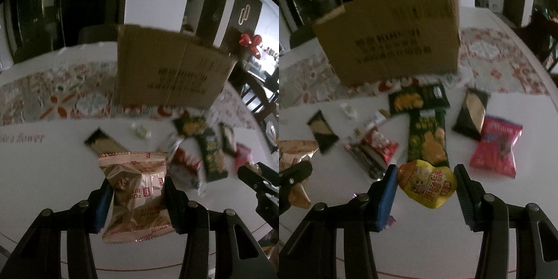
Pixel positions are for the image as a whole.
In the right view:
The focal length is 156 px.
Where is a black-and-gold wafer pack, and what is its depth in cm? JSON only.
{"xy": [473, 113], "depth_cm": 20.0}
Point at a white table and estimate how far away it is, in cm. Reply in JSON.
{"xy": [536, 179], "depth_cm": 15.1}
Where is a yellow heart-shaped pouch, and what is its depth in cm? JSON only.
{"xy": [428, 184], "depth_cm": 10.3}
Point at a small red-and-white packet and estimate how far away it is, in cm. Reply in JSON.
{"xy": [379, 145], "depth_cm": 18.3}
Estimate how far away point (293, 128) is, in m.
0.24
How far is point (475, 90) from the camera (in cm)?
22.6
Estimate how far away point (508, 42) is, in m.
0.33
